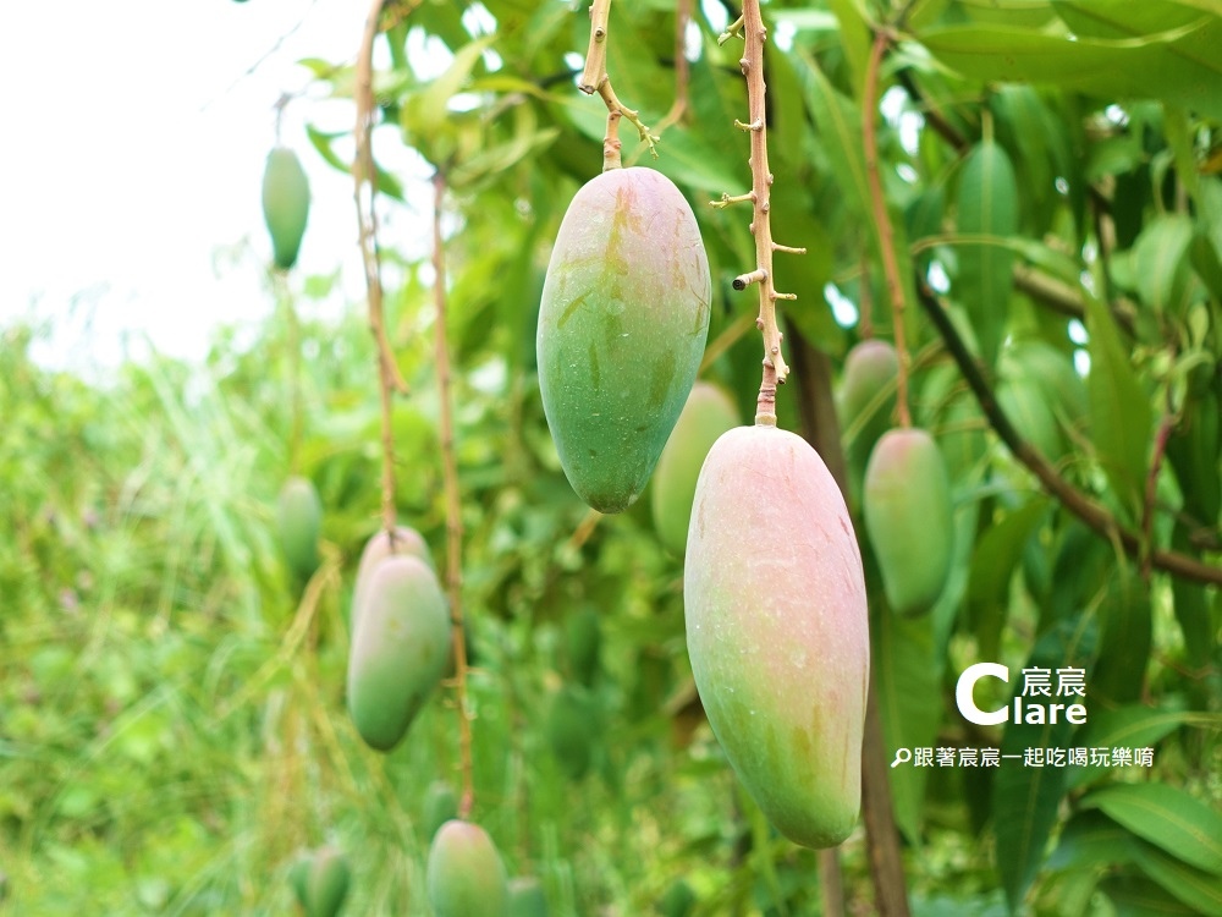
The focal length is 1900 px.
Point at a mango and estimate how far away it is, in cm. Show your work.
Pixel: (779, 627)
Edges: (753, 429), (812, 844)
Span in pixels = sqrt((812 - 753)^2 + (844 - 429)^2) = 419 px
True span: about 15.2 cm
Depth = focal length * true span / span in pixels = 1900 * 15.2 / 419 = 68.9 cm
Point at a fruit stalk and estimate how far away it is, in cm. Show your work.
Pixel: (447, 483)
Edges: (433, 175), (467, 816)
Span in pixels = sqrt((467 - 433)^2 + (816 - 175)^2) = 642 px
True span: about 35.0 cm
Depth = focal length * true span / span in pixels = 1900 * 35.0 / 642 = 103.6 cm
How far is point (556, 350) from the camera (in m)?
0.707
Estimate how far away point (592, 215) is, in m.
0.713
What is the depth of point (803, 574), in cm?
69.3
